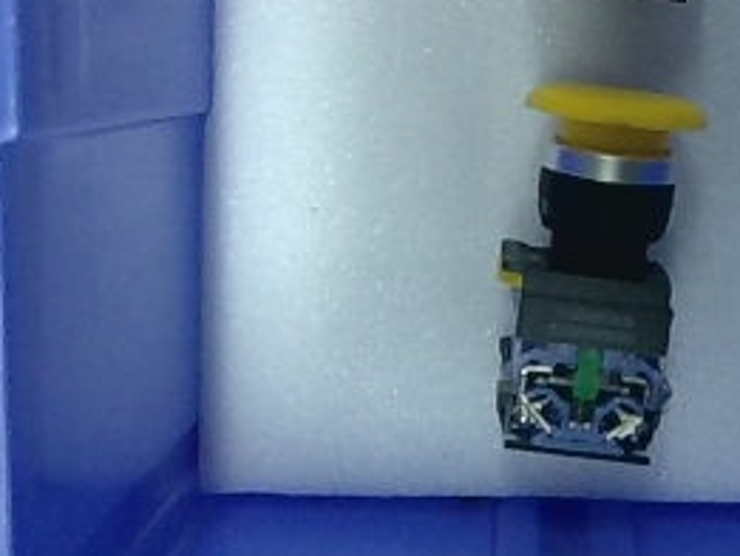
**Tell me the distance from the viewpoint to pixel [423, 358]. (in mm) Number only.**
309

**i need the depth for pixel [438, 330]
(in mm) Number only.**
308

**How far is pixel [296, 97] from me, looking through this camera, in mm? Number only.**
303

